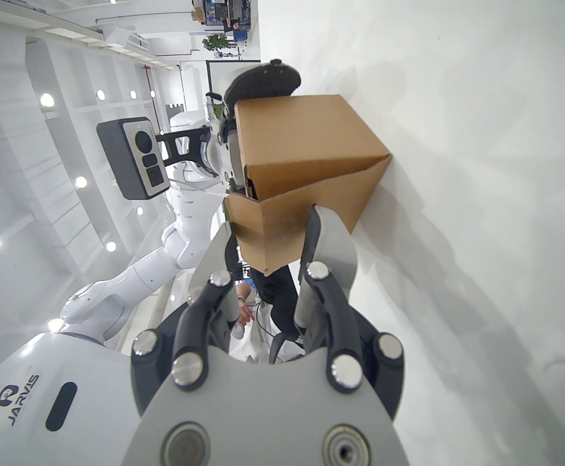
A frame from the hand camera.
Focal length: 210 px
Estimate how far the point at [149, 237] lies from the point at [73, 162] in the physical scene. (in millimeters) 2469 millimeters.
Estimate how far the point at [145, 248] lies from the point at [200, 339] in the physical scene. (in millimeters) 6460 millimeters.
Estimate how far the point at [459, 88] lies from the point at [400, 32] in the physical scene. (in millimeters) 45 millimeters.
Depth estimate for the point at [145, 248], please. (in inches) 213.2 inches.
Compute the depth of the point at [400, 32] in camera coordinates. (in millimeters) 87 millimeters.
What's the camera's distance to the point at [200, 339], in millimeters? 63 millimeters.
